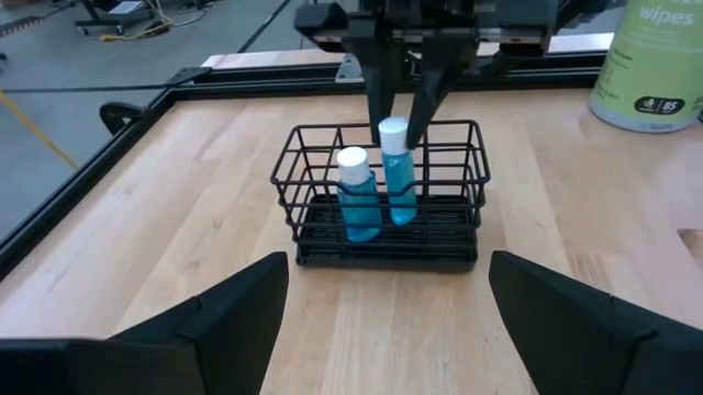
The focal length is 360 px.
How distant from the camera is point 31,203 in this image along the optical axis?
1.864m

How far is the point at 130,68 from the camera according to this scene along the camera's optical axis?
3035 millimetres

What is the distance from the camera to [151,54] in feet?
10.609

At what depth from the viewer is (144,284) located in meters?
0.329

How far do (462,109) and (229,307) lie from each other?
46.0 centimetres

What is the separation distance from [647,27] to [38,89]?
4022mm

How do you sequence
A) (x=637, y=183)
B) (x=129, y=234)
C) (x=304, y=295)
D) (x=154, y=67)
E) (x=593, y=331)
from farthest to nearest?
1. (x=154, y=67)
2. (x=129, y=234)
3. (x=637, y=183)
4. (x=304, y=295)
5. (x=593, y=331)

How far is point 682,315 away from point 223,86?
60.9 centimetres

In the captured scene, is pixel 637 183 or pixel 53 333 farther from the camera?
pixel 637 183

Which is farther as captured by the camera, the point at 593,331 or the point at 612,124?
the point at 612,124

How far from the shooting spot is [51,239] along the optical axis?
1.277 feet

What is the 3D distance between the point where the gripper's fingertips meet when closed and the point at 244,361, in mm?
50

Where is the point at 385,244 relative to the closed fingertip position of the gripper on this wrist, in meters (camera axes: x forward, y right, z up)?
(0.194, 0.016, -0.018)

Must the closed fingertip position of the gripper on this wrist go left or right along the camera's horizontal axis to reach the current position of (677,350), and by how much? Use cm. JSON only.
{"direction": "right", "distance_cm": 3.7}

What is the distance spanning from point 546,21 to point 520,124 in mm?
251

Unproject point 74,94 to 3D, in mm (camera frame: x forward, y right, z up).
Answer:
(2814, -2242, 850)

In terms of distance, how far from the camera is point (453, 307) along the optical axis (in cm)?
27.8

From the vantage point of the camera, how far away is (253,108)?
21.46 inches

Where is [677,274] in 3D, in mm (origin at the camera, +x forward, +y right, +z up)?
(274, 251, -57)

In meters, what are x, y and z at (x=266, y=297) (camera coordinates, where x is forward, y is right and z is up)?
(0.087, -0.022, -0.024)

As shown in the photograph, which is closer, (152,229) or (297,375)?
(297,375)

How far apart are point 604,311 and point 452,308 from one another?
222 mm

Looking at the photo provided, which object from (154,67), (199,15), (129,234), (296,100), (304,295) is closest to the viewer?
(304,295)

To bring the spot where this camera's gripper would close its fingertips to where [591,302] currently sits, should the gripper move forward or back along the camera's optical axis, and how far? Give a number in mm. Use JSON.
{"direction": "back", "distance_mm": 39}

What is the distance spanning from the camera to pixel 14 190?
6.454ft

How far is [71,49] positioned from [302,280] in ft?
15.187

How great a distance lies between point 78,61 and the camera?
10.931 feet
